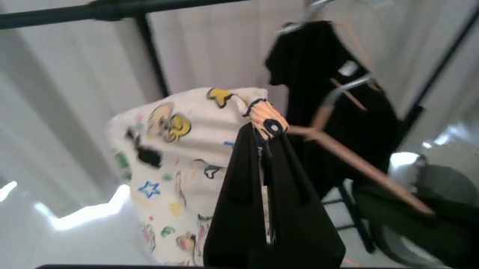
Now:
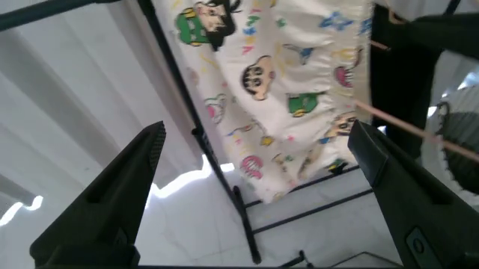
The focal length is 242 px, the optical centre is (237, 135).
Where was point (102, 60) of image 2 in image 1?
[98, 61]
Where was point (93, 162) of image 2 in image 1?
[73, 158]
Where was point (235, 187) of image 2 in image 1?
hidden
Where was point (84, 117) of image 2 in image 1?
[71, 113]
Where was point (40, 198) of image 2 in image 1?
[10, 186]
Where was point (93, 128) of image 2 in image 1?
[79, 124]
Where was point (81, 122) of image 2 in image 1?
[68, 117]
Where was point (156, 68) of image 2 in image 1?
[152, 77]
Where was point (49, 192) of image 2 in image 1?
[21, 181]
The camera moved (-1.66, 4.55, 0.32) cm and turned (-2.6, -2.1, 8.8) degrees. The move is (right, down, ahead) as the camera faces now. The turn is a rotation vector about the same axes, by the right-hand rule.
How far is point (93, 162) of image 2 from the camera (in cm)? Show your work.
In image 1: (73, 158)
Lens distortion: small
With the camera's turn undone = (73, 158) rotated by (2.6, 2.1, -8.8) degrees = (91, 170)
Disparity in y = 170 - 162 = 8 px, too small to triangulate
Depth ≈ 131.5 cm
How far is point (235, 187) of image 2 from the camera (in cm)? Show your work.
In image 1: hidden, so can't triangulate
Depth ≈ 128.9 cm
